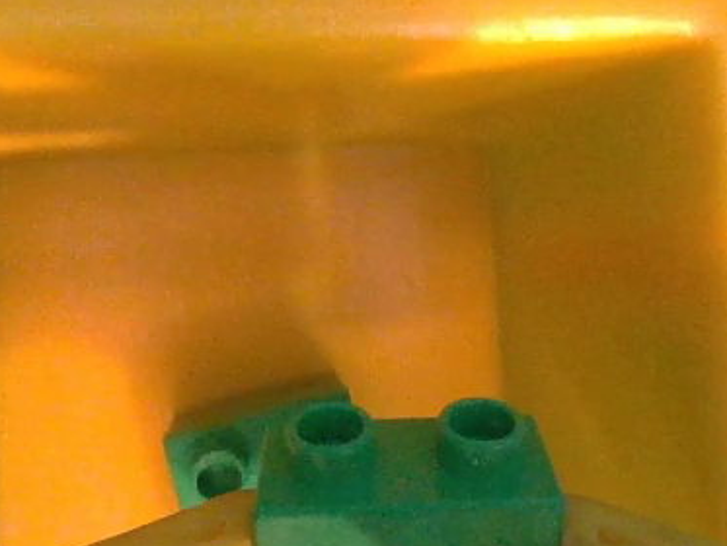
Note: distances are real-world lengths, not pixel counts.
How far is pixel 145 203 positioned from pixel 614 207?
84mm

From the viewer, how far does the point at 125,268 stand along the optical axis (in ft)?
0.460

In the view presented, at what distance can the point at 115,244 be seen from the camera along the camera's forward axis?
5.49 inches

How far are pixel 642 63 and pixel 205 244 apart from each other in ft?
0.280

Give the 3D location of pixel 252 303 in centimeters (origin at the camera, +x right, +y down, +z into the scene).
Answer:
(-2.1, 0.6, 14.4)

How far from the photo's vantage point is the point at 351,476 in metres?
0.080

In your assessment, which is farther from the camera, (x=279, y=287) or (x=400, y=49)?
(x=279, y=287)

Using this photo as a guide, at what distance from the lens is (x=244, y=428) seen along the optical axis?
13.3 cm

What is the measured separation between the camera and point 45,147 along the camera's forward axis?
0.130m

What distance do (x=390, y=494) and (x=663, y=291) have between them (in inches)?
1.62

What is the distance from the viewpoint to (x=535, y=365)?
0.134m

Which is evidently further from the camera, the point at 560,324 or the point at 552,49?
the point at 560,324

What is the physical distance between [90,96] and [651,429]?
8.2 centimetres

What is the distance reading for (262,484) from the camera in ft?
0.263

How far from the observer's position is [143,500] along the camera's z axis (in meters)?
0.141

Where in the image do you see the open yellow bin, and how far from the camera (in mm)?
[632,182], 94 mm

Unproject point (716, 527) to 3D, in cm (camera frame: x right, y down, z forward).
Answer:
(4.1, 2.9, 8.5)

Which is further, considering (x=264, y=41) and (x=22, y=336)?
(x=22, y=336)
